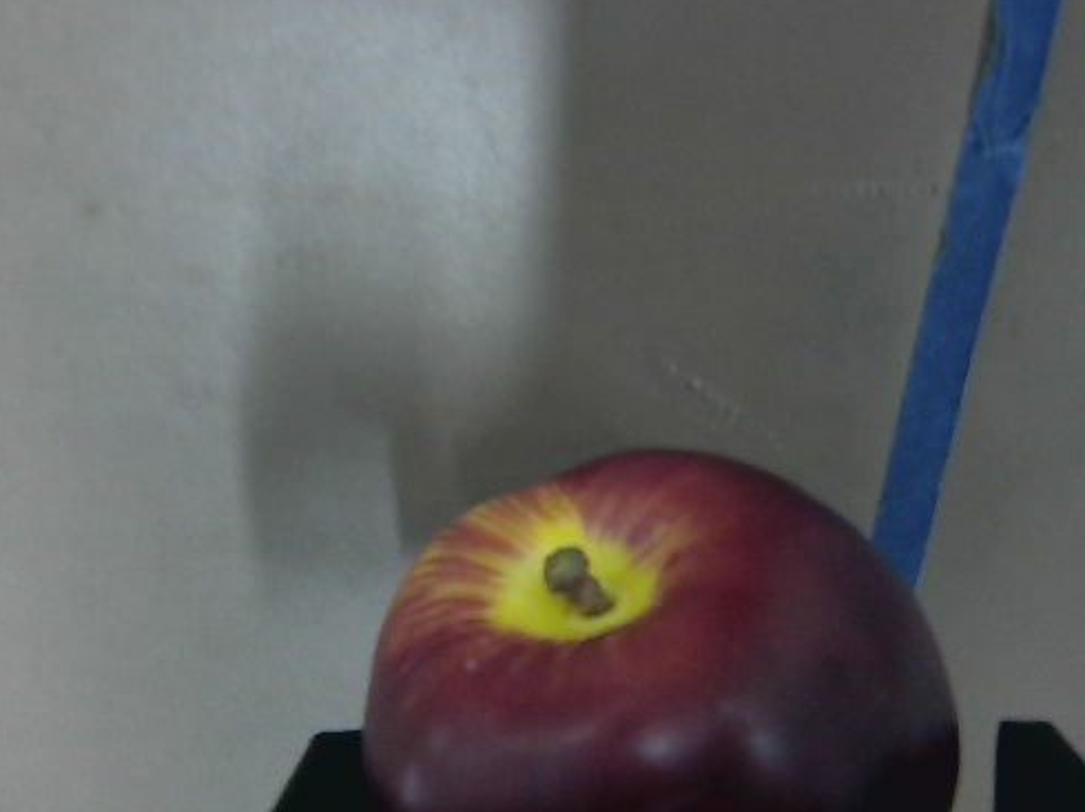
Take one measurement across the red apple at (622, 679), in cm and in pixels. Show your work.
Real size ≈ 8.6 cm
Edge pixels: (373, 679), (946, 679)
Size in pixels = 946 - 373 = 573 px
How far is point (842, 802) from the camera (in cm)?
12.8
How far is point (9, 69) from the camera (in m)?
0.14
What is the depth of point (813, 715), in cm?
12.9
